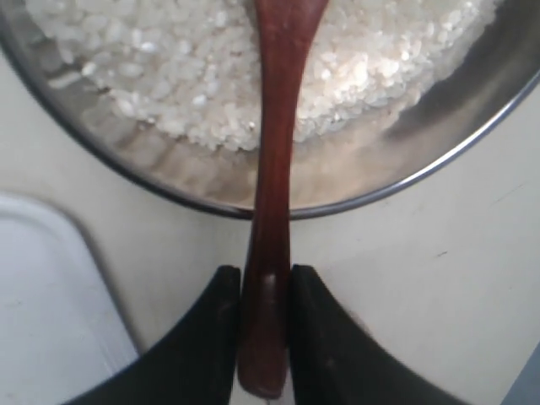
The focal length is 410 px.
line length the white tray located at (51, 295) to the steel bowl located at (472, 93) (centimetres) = 18.2
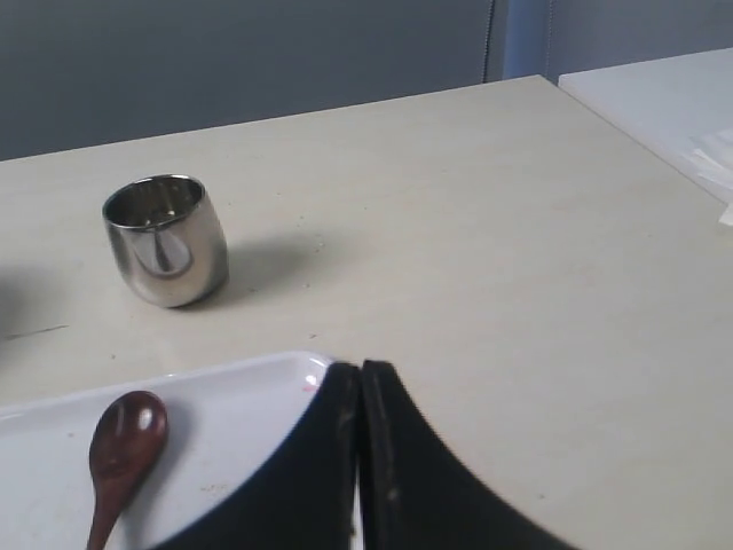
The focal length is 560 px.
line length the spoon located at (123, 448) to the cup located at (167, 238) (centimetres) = 12.7
